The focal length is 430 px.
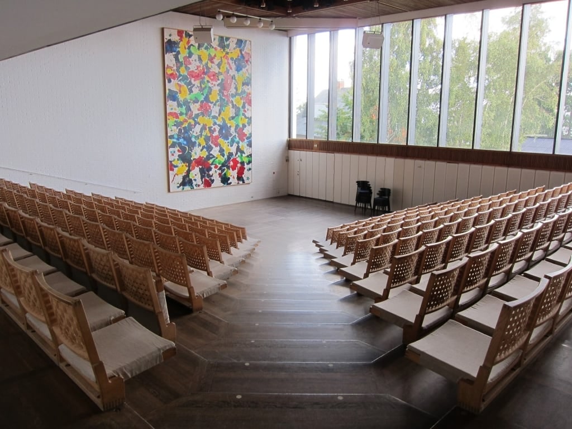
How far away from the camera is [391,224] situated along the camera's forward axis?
6.23 meters

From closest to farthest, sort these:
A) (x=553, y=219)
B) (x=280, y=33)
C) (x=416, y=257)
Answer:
(x=416, y=257), (x=553, y=219), (x=280, y=33)

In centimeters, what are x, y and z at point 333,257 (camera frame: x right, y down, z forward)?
(80, 71, 714)

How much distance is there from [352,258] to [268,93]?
9.52 m

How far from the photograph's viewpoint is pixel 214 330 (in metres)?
3.81

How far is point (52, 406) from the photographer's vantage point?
262 cm

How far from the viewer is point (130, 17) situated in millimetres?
3539

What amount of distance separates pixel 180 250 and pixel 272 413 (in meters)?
2.83

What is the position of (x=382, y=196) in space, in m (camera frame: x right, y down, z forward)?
(2.83, -0.53, 12.51)

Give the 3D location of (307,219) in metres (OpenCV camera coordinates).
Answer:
(0.58, 0.13, 11.61)

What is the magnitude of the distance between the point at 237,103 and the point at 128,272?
10.9 m

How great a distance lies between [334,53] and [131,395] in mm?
12884

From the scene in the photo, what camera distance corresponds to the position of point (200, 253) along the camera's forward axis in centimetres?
482

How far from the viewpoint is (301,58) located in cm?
1467

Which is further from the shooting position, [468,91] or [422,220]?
[468,91]

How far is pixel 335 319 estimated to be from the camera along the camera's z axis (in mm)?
4141

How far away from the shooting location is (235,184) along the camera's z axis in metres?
13.8

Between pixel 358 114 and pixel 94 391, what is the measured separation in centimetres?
1207

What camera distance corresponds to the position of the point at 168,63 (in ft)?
38.1

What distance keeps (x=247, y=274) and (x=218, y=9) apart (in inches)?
327

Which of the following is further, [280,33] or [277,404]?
[280,33]

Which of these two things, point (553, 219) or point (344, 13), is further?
point (344, 13)

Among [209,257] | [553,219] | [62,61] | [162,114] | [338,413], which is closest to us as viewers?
[338,413]
